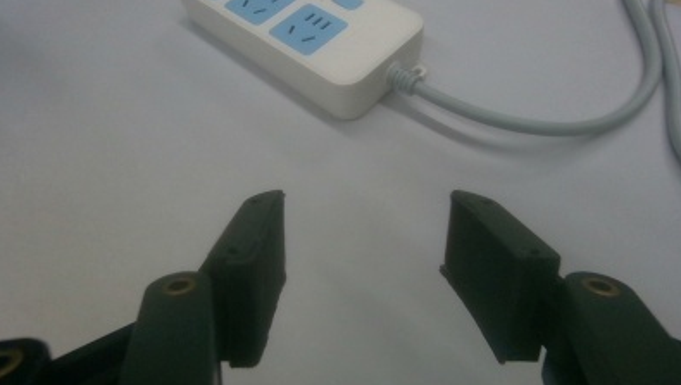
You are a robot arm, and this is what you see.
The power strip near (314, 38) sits 0.208 meters from the camera.
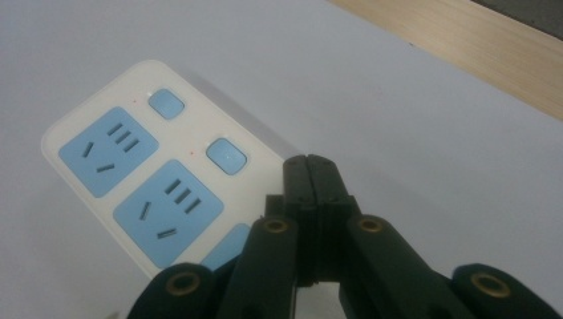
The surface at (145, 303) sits 0.052 meters from the camera.
